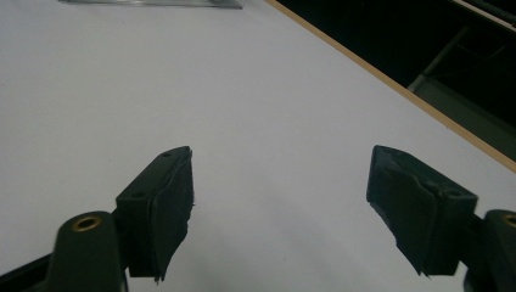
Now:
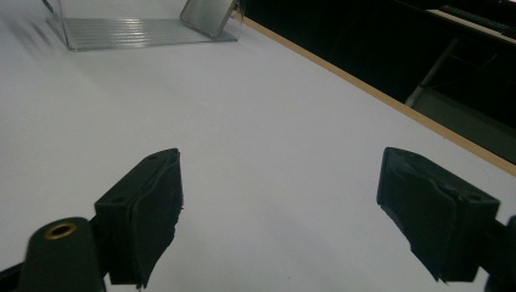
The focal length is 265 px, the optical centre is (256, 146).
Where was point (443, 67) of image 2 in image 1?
[448, 56]
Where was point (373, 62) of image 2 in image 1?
[377, 46]
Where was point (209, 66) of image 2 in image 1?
[212, 33]
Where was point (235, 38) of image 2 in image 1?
[240, 5]
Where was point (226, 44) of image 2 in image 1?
[231, 11]
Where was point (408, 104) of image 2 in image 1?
[410, 90]
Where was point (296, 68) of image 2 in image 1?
[302, 43]
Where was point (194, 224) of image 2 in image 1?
hidden
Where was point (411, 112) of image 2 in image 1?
[415, 98]
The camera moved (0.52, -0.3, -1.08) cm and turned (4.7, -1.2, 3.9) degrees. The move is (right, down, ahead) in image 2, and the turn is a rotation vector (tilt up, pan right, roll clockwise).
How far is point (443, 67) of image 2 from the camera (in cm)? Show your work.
Same point in image 1: (448, 56)
Lens distortion: small
Corrected for the turn = (448, 56) rotated by (-4.7, 1.2, -3.9) degrees = (446, 66)
Disparity in x = 446 - 443 = 3 px, too small to triangulate
Depth: about 138.5 cm
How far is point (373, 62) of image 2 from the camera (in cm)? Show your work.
Same point in image 1: (377, 46)
Lens distortion: small
Corrected for the turn = (377, 46) rotated by (-4.7, 1.2, -3.9) degrees = (374, 61)
Disparity in x = 374 - 373 = 1 px, too small to triangulate
Depth: about 171.5 cm
